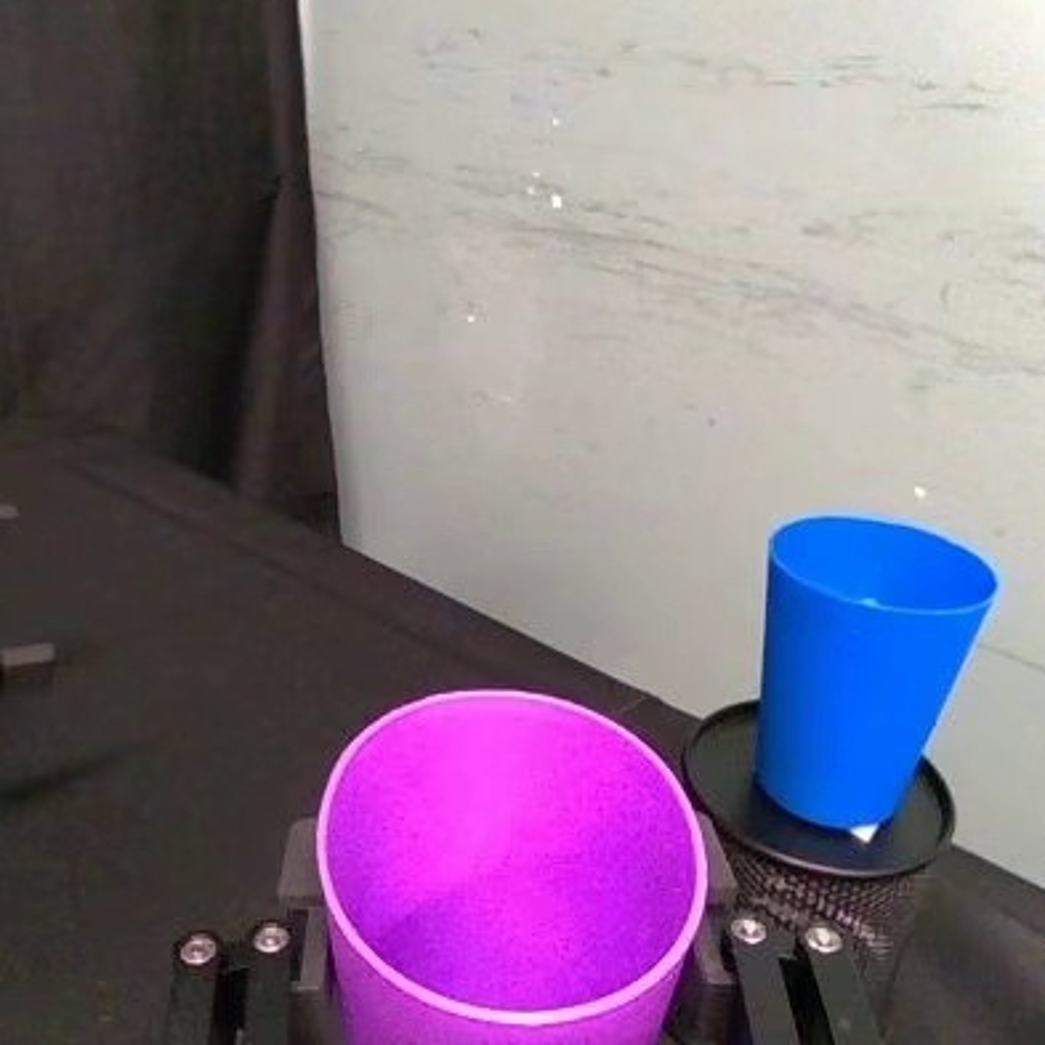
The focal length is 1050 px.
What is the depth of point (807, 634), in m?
0.29
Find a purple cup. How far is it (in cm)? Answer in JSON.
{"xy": [511, 852], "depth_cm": 16.9}
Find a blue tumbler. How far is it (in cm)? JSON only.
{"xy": [884, 674], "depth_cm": 28.7}
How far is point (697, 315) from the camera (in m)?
0.76
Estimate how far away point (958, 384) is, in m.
0.65
